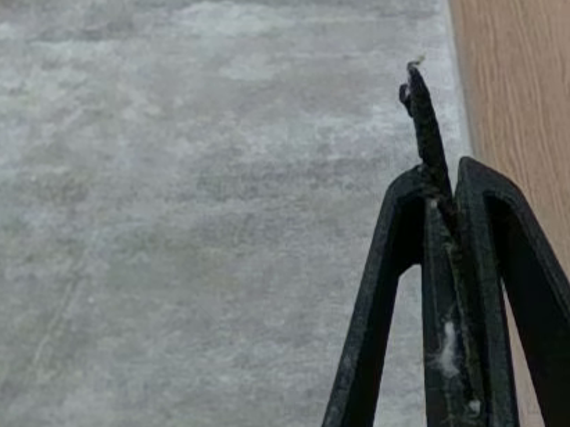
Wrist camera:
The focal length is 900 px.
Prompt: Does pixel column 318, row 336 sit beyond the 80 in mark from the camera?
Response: no

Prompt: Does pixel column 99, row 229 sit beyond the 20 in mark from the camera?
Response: yes

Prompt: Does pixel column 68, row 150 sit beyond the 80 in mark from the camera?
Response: no

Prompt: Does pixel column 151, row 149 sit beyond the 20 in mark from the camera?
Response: yes

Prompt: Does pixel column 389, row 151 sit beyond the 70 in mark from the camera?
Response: no

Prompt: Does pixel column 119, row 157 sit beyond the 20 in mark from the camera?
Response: yes

